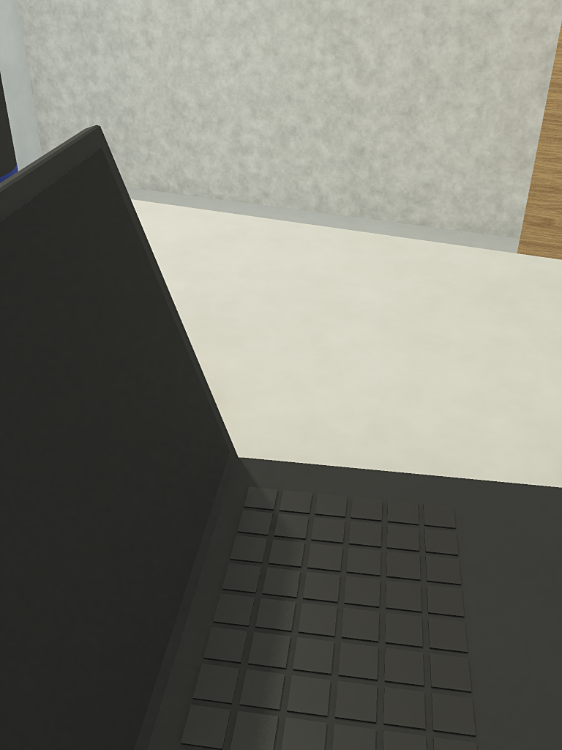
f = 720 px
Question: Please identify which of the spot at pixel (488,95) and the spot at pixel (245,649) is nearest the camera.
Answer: the spot at pixel (245,649)

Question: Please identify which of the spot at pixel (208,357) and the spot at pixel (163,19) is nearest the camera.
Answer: the spot at pixel (208,357)

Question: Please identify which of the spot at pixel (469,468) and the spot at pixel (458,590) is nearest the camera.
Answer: the spot at pixel (458,590)

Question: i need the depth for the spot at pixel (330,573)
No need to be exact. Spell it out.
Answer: three hundred forty-eight millimetres

